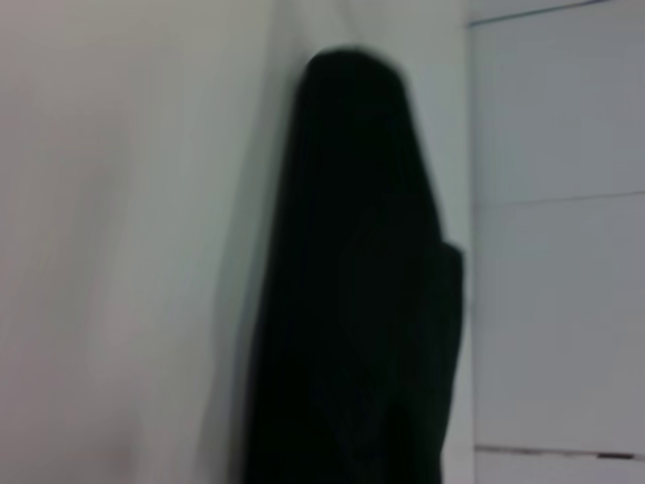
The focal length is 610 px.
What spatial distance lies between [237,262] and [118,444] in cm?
8.4

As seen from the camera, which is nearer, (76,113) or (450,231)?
(76,113)

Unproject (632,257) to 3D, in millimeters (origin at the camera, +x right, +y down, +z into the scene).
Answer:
(444, 16, 870)

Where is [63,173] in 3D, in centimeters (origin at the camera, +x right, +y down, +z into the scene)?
(-6.0, -1.7, 14.8)

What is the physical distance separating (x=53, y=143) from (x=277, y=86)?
0.472ft

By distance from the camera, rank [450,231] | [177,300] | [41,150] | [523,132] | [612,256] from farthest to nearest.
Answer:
[523,132], [612,256], [450,231], [177,300], [41,150]

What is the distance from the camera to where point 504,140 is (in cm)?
101.1

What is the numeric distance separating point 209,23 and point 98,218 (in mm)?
96

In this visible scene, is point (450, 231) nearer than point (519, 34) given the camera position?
Yes

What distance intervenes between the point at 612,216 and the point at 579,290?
123 millimetres

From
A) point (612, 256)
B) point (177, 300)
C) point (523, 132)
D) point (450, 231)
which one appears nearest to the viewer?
point (177, 300)

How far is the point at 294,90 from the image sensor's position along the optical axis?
0.963ft

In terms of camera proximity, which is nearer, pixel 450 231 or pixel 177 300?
pixel 177 300

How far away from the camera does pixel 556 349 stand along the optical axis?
86.0cm

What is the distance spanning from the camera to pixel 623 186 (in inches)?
35.92

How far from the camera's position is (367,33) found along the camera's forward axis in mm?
426

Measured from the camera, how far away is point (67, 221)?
148 mm

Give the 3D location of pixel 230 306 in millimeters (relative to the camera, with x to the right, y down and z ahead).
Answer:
(-31, 22, 221)

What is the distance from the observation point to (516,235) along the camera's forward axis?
37.17 inches

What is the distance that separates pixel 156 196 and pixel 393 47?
1.199ft

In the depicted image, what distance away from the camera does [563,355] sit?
0.853 m

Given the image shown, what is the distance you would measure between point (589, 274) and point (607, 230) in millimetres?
73

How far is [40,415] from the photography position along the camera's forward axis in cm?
13.8
